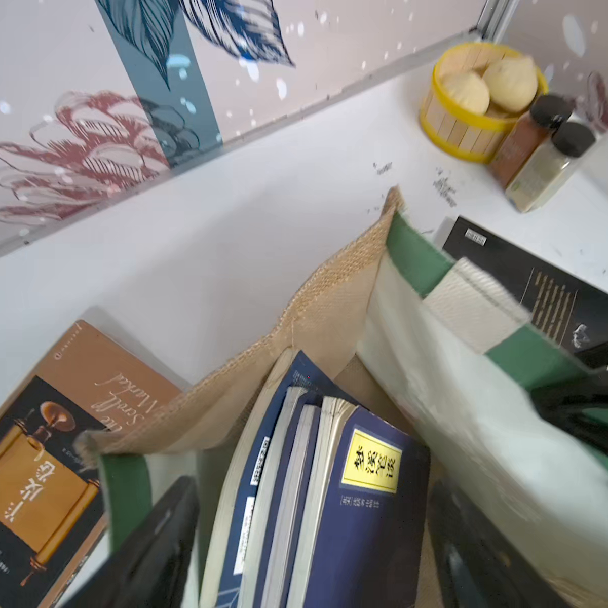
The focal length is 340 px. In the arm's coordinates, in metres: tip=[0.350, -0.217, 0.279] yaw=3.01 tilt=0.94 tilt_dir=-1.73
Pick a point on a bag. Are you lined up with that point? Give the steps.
Bag: at (407, 324)
Where the gripper would land, going straight down: (305, 486)
Error right in the picture ≈ 0.063 m
Error up in the picture ≈ 0.084 m
Picture right, in the arm's axes = (cos(yaw), sin(yaw)) = (cos(3.01), sin(3.01)) = (-0.991, 0.131)
Picture up, in the arm's axes = (-sin(yaw), cos(yaw)) = (-0.131, -0.991)
Move = error right · picture right + error up · picture up = 0.063 · (-0.991, 0.131) + 0.084 · (-0.131, -0.991) = (-0.073, -0.075) m
New position = tip + move = (0.350, -0.217) + (-0.073, -0.075) = (0.277, -0.292) m
Distance to move = √((-0.073)² + (-0.075)²) = 0.105 m
Lined up (within 0.02 m)? 0.105 ≥ 0.02, so no
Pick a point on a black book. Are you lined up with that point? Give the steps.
Black book: at (572, 311)
Where the gripper would land, going straight down: (305, 486)
Error right in the picture ≈ 0.313 m
Error up in the picture ≈ 0.167 m
Picture right, in the arm's axes = (cos(yaw), sin(yaw)) = (cos(3.01), sin(3.01)) = (-0.991, 0.131)
Picture up, in the arm's axes = (-sin(yaw), cos(yaw)) = (-0.131, -0.991)
Move = error right · picture right + error up · picture up = 0.313 · (-0.991, 0.131) + 0.167 · (-0.131, -0.991) = (-0.332, -0.124) m
New position = tip + move = (0.350, -0.217) + (-0.332, -0.124) = (0.018, -0.341) m
Distance to move = √((-0.332)² + (-0.124)²) = 0.354 m
Lined up (within 0.02 m)? 0.354 ≥ 0.02, so no
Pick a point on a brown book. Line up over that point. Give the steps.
Brown book: at (8, 522)
Where the gripper would land, going straight down: (305, 486)
Error right in the picture ≈ -0.259 m
Error up in the picture ≈ -0.027 m
Picture right, in the arm's axes = (cos(yaw), sin(yaw)) = (cos(3.01), sin(3.01)) = (-0.991, 0.131)
Picture up, in the arm's axes = (-sin(yaw), cos(yaw)) = (-0.131, -0.991)
Move = error right · picture right + error up · picture up = -0.259 · (-0.991, 0.131) + (-0.027) · (-0.131, -0.991) = (0.260, -0.007) m
New position = tip + move = (0.350, -0.217) + (0.260, -0.007) = (0.610, -0.224) m
Distance to move = √(0.260² + (-0.007)²) = 0.260 m
Lined up before moving (within 0.02 m)? 0.260 ≥ 0.02, so no
